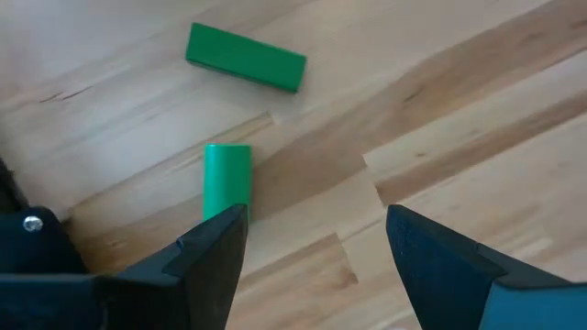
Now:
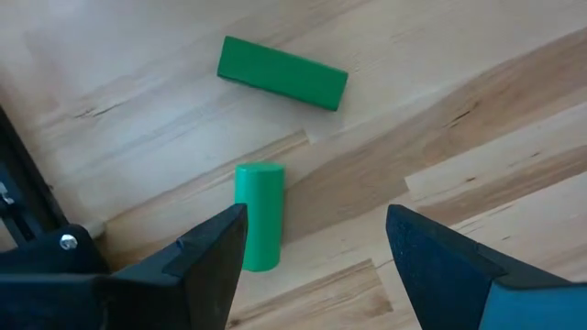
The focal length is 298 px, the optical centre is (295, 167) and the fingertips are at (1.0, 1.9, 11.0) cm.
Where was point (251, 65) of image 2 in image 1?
[218, 50]
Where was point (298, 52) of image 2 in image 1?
[261, 39]
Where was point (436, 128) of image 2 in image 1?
[387, 109]
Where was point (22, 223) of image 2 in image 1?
out of view
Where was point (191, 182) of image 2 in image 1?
[160, 165]
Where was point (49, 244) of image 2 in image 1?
[11, 226]
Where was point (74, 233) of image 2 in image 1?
[39, 215]
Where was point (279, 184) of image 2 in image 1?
[246, 161]
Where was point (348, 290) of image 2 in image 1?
[316, 264]
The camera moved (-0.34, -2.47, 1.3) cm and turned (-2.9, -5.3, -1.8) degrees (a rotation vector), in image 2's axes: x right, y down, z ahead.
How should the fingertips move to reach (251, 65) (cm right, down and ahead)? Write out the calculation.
In image 1: (218, 50)
Lens distortion: small
With the camera's turn undone = (218, 50) rotated by (2.9, 5.3, 1.8) degrees = (249, 33)
Disparity in y = 33 - 65 = -32 px
Pixels from centre = 33 - 167 = -134 px
Depth = (focal length * move down - pixels from centre * move ahead) / disparity = (298 * (-2.47) - (-134) * 1.3) / (-32) = (-736.06 - (-174.2)) / (-32) = -561.86 / (-32) = 17.6 cm
Right of the camera = (x - centre x) * depth / focal length = (251 - 295) * 17.6 / 298 = -2.6 cm
Down from the camera = (y - centre y) * depth / focal length = (65 - 167) * 17.6 / 298 = -6.0 cm
Offset = (right, down, depth) - fingertips = (-2.6, -6.0, 17.6) - (1.0, 1.9, 11.0) = (-3.6, -7.9, 6.6) cm
Between the fingers? no
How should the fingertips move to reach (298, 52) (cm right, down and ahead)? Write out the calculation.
In image 1: (261, 39)
Lens distortion: small
With the camera's turn undone = (261, 39) rotated by (2.9, 5.3, 1.8) degrees = (293, 21)
Disparity in y = 21 - 52 = -31 px
Pixels from centre = 21 - 167 = -146 px
Depth = (focal length * move down - pixels from centre * move ahead) / disparity = (298 * (-2.47) - (-146) * 1.3) / (-31) = (-736.06 - (-189.8)) / (-31) = -546.26 / (-31) = 17.6 cm
Right of the camera = (x - centre x) * depth / focal length = (298 - 295) * 17.6 / 298 = 0.2 cm
Down from the camera = (y - centre y) * depth / focal length = (52 - 167) * 17.6 / 298 = -6.8 cm
Offset = (right, down, depth) - fingertips = (0.2, -6.8, 17.6) - (1.0, 1.9, 11.0) = (-0.8, -8.7, 6.6) cm
Between the fingers? no
